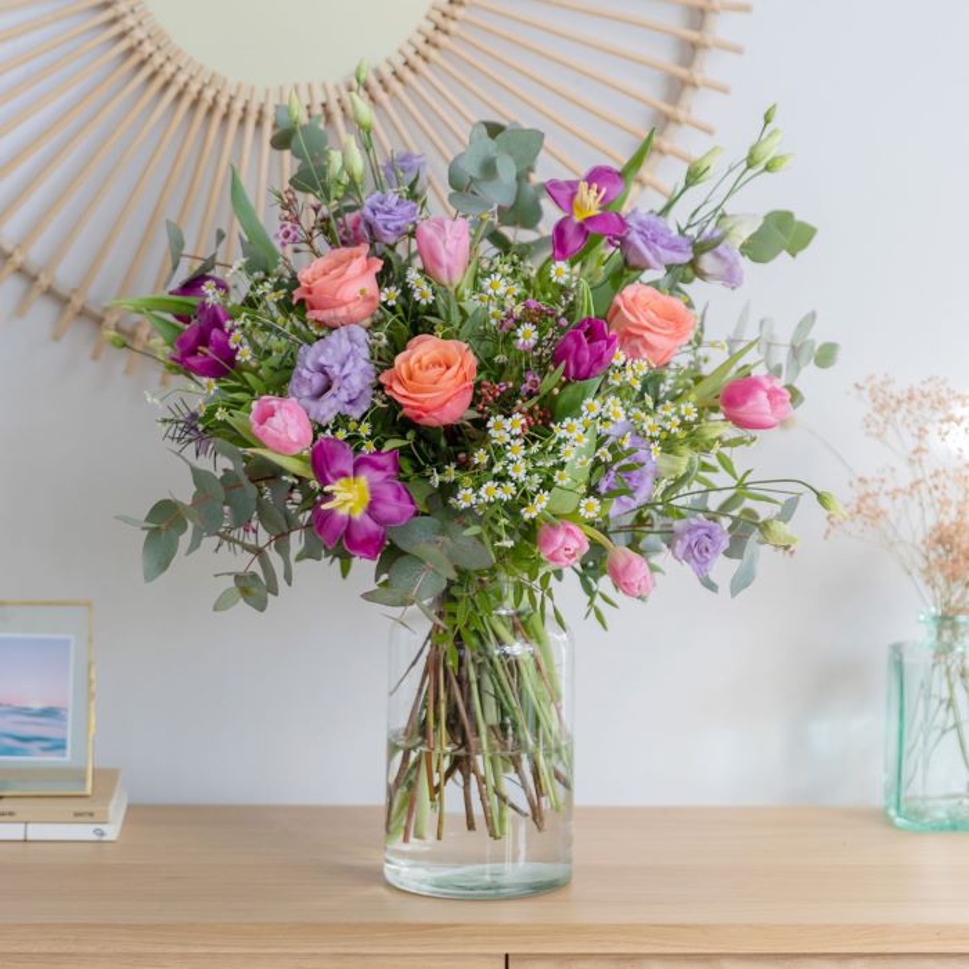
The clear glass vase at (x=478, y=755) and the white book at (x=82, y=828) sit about 1.1 feet from each other.
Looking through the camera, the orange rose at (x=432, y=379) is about 4.1 feet away.
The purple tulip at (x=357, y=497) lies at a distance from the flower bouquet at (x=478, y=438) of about 0.4 feet.
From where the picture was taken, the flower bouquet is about 4.4 feet away.
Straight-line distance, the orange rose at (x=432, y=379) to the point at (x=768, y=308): 1.7 feet.
